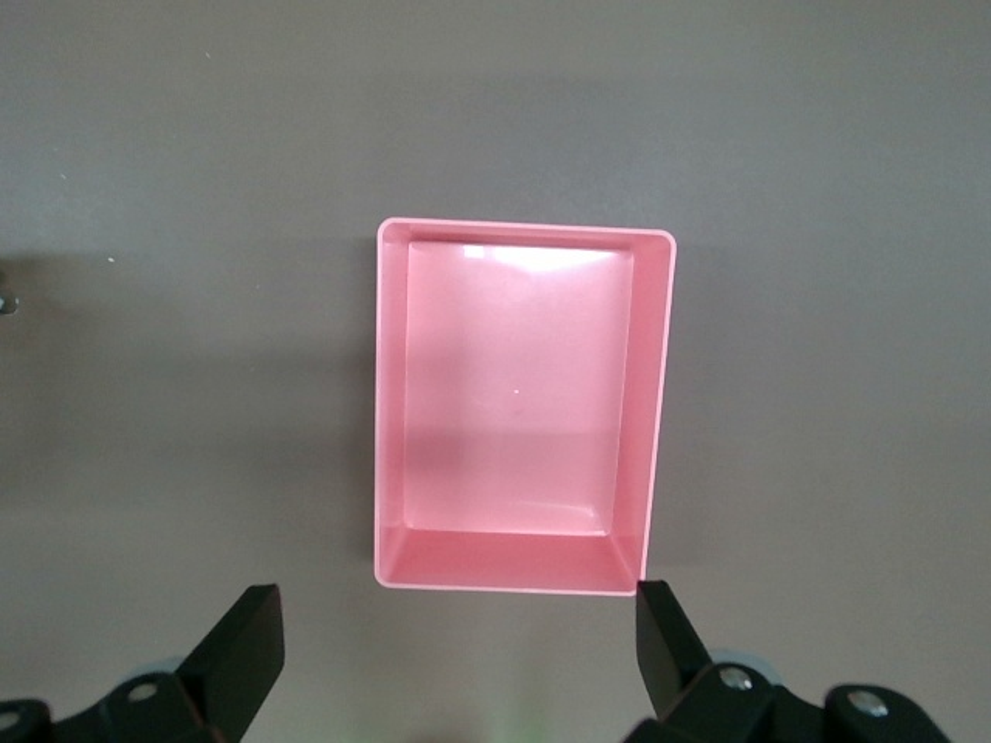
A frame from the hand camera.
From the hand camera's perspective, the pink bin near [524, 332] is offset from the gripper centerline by 0.051 m up.
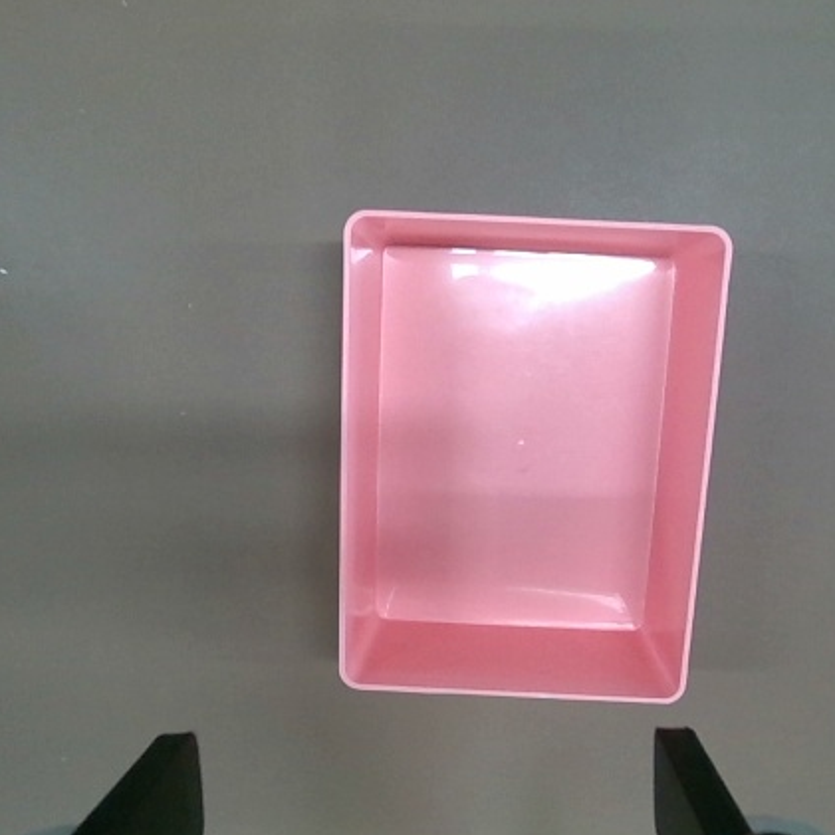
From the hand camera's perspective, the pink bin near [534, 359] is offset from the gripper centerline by 0.089 m up.
